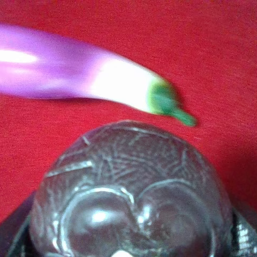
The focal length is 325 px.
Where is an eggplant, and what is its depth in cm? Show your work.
Pixel: (53, 69)
Edges: (66, 97), (76, 41)
Span in pixels = √((76 - 66)² + (97 - 41)²) = 57 px
Real span ≈ 4.1 cm
Distance from the camera = focal length · real span / span in pixels = 325 · 4.1 / 57 = 23.4 cm
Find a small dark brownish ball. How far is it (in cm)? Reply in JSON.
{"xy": [127, 198], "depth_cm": 7.8}
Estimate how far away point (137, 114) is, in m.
0.271
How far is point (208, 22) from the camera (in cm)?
25.2
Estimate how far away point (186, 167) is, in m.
0.084
